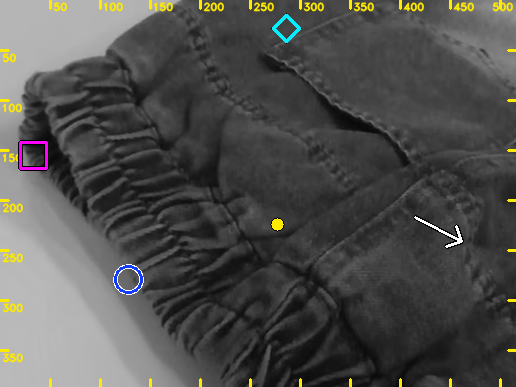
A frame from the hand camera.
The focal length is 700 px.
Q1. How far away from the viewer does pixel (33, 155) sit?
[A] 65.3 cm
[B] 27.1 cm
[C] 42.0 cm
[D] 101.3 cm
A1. [B] 27.1 cm

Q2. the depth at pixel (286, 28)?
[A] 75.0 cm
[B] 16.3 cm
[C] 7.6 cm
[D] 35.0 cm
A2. [D] 35.0 cm

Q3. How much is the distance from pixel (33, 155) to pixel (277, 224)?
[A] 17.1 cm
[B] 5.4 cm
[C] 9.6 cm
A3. [C] 9.6 cm

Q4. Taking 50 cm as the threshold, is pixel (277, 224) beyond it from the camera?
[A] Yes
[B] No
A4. [B] No

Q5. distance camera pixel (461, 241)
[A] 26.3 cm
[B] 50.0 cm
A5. [A] 26.3 cm

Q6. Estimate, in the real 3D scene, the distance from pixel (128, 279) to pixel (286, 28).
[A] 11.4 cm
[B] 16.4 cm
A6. [B] 16.4 cm

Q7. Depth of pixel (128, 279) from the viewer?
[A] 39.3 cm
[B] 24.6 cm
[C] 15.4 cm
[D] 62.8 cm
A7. [B] 24.6 cm

